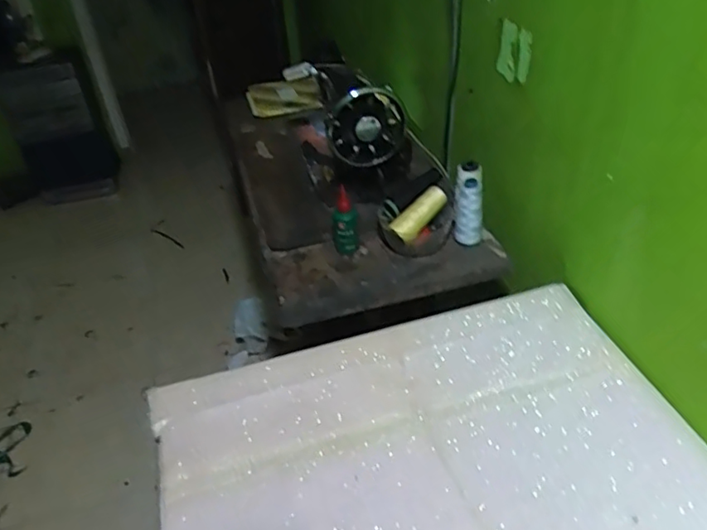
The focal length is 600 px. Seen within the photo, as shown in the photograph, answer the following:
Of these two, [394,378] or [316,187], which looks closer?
[394,378]

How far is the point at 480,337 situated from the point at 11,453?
1363 mm

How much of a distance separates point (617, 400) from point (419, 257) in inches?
15.59

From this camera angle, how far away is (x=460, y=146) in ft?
3.681

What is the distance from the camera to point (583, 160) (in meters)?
0.789

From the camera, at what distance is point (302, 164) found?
4.206ft

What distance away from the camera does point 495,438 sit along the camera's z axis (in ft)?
2.307

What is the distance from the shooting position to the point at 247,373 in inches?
31.33

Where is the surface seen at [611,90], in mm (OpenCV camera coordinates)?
(304, -206, 702)

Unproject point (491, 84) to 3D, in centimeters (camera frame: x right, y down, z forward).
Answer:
(22.9, -30.2, 99.2)

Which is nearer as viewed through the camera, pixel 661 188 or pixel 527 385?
pixel 661 188

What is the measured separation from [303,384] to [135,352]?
126.0 centimetres

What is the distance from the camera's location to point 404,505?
2.111 feet

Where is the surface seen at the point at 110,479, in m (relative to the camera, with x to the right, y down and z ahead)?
(-0.611, 0.539, 1.496)

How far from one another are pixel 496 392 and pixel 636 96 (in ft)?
1.258

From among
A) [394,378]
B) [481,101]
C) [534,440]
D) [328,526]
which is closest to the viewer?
[328,526]

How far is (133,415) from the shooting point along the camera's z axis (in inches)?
64.33

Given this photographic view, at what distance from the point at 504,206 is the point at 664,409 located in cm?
44.0

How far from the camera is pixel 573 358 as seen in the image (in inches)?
30.78

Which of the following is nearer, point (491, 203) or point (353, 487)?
point (353, 487)

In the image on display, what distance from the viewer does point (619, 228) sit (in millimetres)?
763

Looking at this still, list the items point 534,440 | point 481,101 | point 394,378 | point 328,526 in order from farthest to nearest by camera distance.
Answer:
point 481,101, point 394,378, point 534,440, point 328,526

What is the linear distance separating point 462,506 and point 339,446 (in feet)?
0.518
